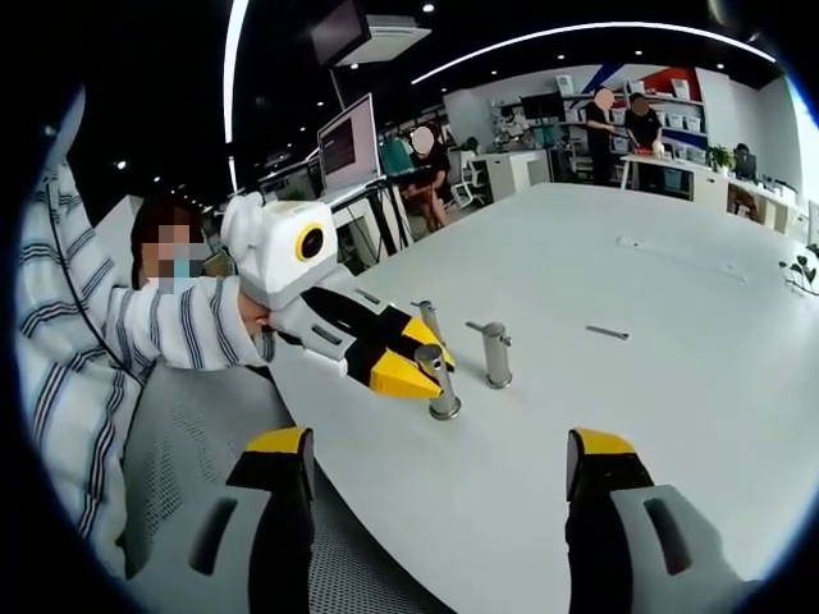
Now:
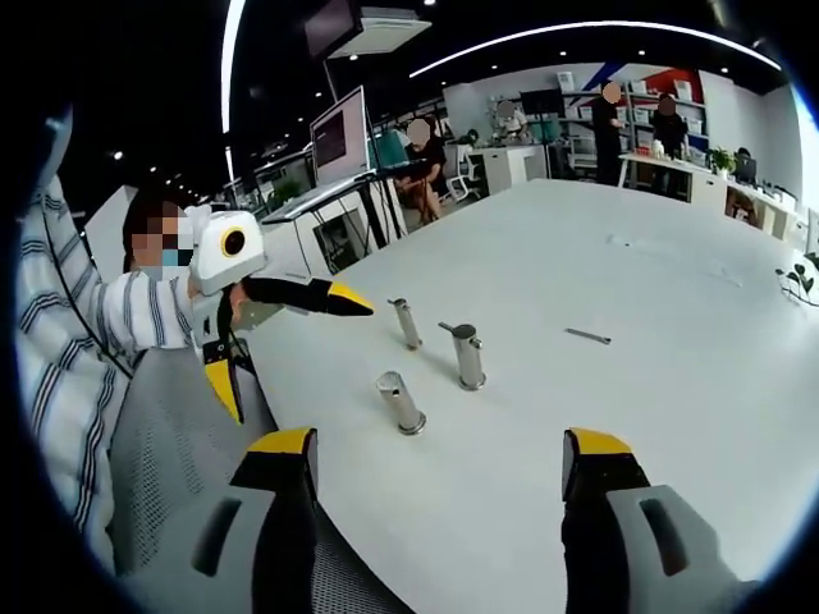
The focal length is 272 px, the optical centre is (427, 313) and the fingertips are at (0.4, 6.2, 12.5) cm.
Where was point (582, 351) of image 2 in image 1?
[600, 348]
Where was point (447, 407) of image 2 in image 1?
[476, 402]
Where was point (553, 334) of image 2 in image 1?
[572, 331]
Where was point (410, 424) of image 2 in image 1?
[445, 408]
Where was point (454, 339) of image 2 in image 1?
[483, 337]
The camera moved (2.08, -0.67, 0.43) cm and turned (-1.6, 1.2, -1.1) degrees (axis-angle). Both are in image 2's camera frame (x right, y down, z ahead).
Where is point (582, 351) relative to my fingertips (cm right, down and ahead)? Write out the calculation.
In image 1: (600, 348)
Lens distortion: too large to triangulate
Depth ≈ 24.6 cm
Right of the camera ≈ 16.0 cm
Down from the camera ≈ 4.0 cm
From the fingertips = (right, down, depth) − fingertips = (16.0, 4.0, 24.6) − (0.4, 6.2, 12.5) = (15.6, -2.2, 12.1) cm
If I closed now, would that point be between the fingertips? no
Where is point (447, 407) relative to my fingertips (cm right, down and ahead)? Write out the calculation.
In image 1: (476, 402)
Lens distortion: too large to triangulate
Depth ≈ 23.6 cm
Right of the camera ≈ 1.8 cm
Down from the camera ≈ 8.6 cm
From the fingertips = (right, down, depth) − fingertips = (1.8, 8.6, 23.6) − (0.4, 6.2, 12.5) = (1.4, 2.4, 11.1) cm
If I closed now, would that point be between the fingertips? no
